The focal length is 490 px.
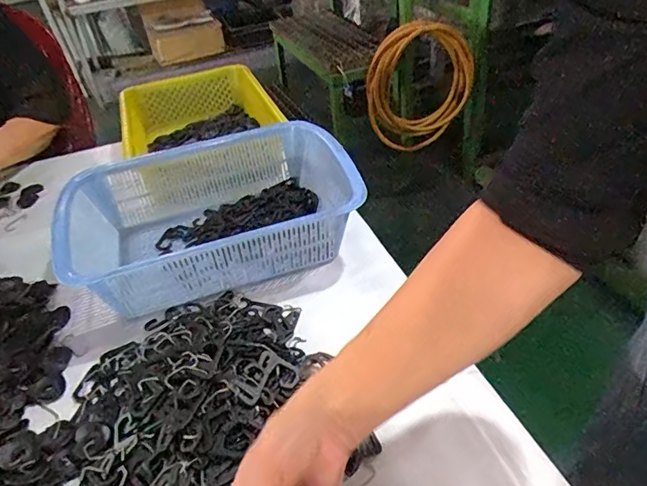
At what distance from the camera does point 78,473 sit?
44.0 centimetres

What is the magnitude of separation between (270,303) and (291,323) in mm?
44

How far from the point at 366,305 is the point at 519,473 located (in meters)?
0.249

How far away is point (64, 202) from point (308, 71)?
6.646ft

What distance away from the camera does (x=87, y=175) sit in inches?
26.43

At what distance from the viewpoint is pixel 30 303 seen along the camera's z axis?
0.598 metres

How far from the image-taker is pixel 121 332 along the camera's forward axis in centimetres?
57.5

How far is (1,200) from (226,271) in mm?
497

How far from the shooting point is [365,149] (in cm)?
203.7

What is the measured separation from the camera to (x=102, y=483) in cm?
41.9

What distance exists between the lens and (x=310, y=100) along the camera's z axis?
2.453 meters

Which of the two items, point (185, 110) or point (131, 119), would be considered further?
point (185, 110)

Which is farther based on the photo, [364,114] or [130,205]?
[364,114]

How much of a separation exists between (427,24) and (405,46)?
105 mm

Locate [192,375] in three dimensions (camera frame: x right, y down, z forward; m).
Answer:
(-0.121, 0.122, 0.455)

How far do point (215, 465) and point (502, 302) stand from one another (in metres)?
0.263

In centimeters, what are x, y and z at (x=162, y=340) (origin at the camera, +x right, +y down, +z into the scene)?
(-16.3, 9.9, 49.7)

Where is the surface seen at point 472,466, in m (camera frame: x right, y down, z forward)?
(0.126, 0.189, 0.415)

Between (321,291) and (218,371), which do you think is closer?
(218,371)

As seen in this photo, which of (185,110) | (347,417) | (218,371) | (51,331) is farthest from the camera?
(185,110)

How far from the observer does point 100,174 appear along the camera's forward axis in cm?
68.0

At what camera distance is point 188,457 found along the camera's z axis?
1.339 ft

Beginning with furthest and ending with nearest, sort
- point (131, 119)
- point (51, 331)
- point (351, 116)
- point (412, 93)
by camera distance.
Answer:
point (351, 116) > point (412, 93) > point (131, 119) > point (51, 331)
